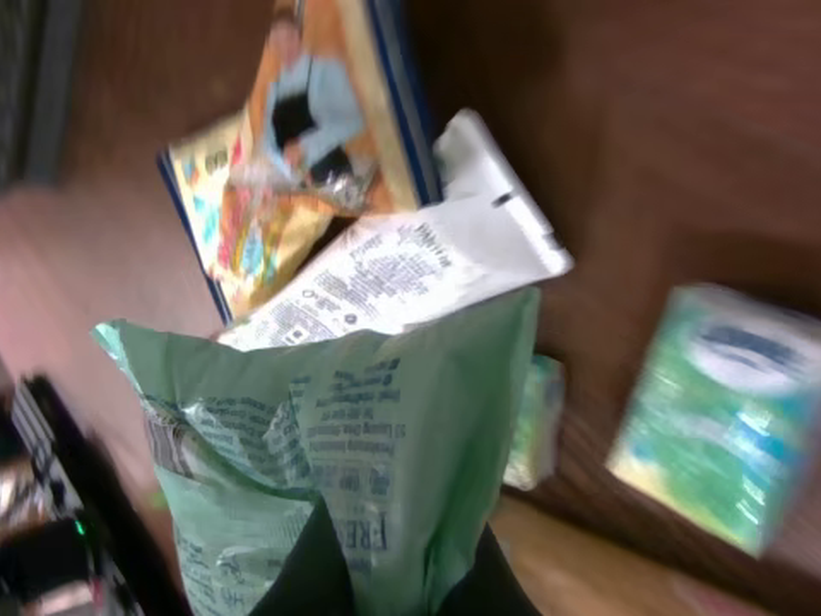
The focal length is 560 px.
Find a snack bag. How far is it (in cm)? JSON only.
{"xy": [751, 370], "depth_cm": 16.7}
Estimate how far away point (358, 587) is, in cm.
7.0
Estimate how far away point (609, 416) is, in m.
0.23
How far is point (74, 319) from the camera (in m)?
0.54
